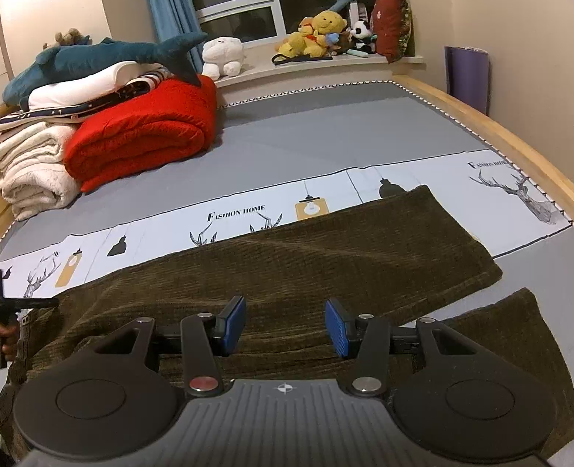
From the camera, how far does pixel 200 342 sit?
3.03 inches

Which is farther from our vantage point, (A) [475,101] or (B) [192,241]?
(A) [475,101]

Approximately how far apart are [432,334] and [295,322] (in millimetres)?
286

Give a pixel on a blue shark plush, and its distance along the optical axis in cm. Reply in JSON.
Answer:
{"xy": [104, 57], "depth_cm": 75.6}

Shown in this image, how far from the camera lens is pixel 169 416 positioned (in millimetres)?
44

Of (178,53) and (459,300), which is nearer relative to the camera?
(459,300)

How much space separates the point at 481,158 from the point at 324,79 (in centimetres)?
90.6

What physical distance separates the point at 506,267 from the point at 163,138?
952mm

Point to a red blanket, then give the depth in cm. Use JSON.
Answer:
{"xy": [141, 127], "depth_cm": 75.0}

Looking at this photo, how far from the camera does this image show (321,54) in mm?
1233

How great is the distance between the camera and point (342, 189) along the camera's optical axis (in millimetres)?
573

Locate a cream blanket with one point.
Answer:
(30, 168)

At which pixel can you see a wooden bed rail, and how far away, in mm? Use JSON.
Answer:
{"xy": [510, 138], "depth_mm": 547}

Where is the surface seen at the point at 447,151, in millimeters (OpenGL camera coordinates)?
(420, 216, -617)

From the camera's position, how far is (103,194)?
85.0 cm

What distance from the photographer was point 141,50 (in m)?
0.779

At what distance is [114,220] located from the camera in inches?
26.86

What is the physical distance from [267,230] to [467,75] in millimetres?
1135

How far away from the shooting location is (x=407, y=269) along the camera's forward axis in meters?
0.373

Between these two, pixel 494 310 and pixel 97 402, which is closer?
pixel 97 402

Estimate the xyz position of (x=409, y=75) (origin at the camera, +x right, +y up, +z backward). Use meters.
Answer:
(0.626, 0.810, -1.154)
